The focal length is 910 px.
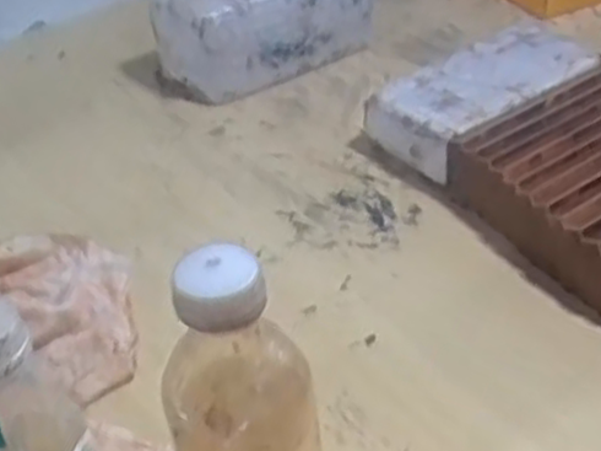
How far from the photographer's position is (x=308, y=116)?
92.5 centimetres

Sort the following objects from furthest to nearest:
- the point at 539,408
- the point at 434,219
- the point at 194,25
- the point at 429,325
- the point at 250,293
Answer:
the point at 194,25, the point at 434,219, the point at 429,325, the point at 539,408, the point at 250,293

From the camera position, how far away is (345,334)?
656mm

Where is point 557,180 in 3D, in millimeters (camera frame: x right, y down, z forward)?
(192, -34, 688)

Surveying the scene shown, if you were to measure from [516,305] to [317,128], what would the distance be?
12.29 inches

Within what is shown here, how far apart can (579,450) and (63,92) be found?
648mm

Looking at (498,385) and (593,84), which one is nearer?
(498,385)

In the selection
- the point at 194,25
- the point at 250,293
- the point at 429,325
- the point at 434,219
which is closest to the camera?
the point at 250,293

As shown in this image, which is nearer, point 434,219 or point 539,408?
point 539,408

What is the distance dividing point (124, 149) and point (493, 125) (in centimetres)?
34.7

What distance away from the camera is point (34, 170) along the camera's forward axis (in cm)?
86.0

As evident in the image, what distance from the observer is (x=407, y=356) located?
0.637 m

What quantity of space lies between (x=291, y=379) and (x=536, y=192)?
1.070 ft

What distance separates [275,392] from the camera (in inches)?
16.55

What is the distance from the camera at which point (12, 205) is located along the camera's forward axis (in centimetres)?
81.6

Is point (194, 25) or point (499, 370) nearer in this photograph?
point (499, 370)

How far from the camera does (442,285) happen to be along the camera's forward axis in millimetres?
695

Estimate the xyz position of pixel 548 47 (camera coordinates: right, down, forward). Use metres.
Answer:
(0.235, -0.169, 0.868)

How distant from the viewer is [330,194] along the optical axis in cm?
79.5

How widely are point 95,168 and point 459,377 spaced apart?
414 millimetres

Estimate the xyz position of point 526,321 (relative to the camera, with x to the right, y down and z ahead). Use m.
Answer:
(0.162, 0.068, 0.658)

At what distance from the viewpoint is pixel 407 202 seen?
30.75 inches

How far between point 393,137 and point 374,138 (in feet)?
0.089
